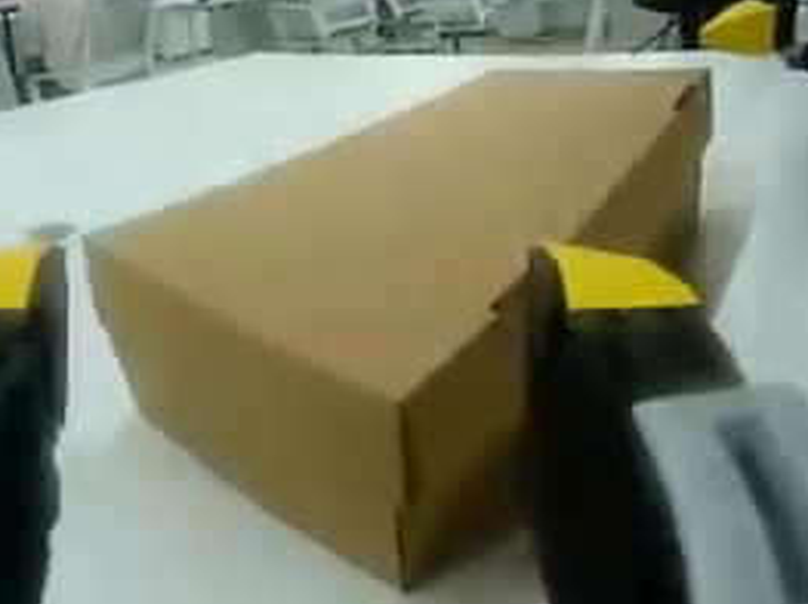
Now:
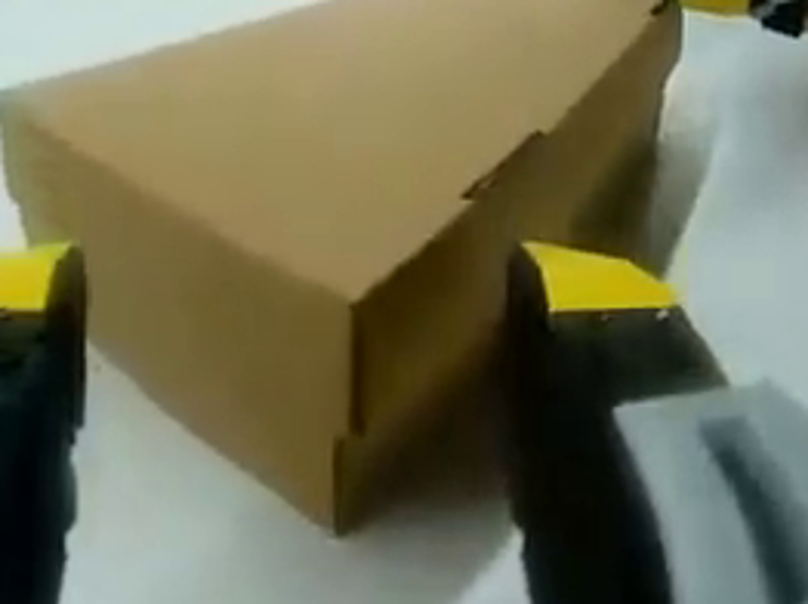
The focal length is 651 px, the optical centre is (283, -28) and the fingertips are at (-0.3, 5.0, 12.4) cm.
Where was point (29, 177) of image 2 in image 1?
[113, 305]
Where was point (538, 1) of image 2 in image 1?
[579, 98]
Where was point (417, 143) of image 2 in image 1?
[470, 241]
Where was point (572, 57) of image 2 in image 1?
[609, 149]
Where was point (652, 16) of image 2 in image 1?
[679, 108]
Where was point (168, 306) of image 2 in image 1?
[249, 416]
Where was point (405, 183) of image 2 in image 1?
[457, 281]
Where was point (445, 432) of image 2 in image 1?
[488, 497]
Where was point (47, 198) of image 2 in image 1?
[142, 327]
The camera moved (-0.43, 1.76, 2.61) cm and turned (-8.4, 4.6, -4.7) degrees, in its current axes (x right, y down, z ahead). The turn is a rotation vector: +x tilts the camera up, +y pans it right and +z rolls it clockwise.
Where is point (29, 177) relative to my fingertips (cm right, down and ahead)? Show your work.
Match in image 1: (113, 305)
Lens distortion: too large to triangulate
Depth by eye ≈ 19.6 cm
Right of the camera ≈ -8.4 cm
Down from the camera ≈ 6.8 cm
From the fingertips = (right, down, depth) - fingertips = (-8.4, 6.8, 19.6) - (-0.3, 5.0, 12.4) = (-8.1, 1.8, 7.2) cm
Would closing now pinch that exact spot? no
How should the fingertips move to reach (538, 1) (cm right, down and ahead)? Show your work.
Match in image 1: (579, 98)
Lens distortion: too large to triangulate
Depth by eye ≈ 29.8 cm
Right of the camera ≈ 12.4 cm
Down from the camera ≈ 1.4 cm
From the fingertips = (right, down, depth) - fingertips = (12.4, 1.4, 29.8) - (-0.3, 5.0, 12.4) = (12.7, -3.6, 17.4) cm
Would closing now pinch that exact spot? no
